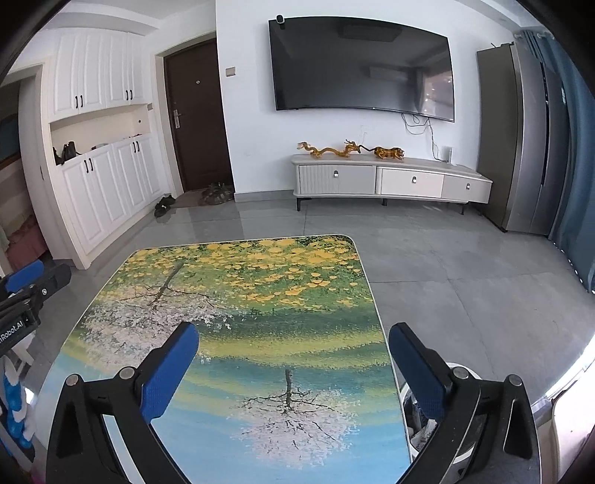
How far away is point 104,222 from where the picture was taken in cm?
156.9

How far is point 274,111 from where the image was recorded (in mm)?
1603

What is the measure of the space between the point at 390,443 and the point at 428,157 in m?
2.186

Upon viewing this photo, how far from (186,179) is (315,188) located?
1.892 m

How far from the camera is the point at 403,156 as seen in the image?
1702mm

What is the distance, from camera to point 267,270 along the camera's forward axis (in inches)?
16.81

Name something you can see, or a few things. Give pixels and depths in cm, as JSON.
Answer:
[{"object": "table", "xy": [260, 298], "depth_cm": 36.6}]

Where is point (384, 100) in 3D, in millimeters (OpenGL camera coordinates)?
(728, 1276, -1406)

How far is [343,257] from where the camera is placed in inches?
17.41

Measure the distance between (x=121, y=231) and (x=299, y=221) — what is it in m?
1.777

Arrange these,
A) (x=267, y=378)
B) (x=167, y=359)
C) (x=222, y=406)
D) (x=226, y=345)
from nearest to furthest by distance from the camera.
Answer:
(x=167, y=359)
(x=222, y=406)
(x=267, y=378)
(x=226, y=345)

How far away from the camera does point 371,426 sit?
0.182 m

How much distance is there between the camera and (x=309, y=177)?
1.626m

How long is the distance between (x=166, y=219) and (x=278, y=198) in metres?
1.144

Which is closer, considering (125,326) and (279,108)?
(125,326)

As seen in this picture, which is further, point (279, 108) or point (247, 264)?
point (279, 108)

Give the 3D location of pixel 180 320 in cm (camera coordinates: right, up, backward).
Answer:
(-18.5, -9.9, -33.2)

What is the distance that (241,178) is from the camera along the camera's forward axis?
78.36 inches
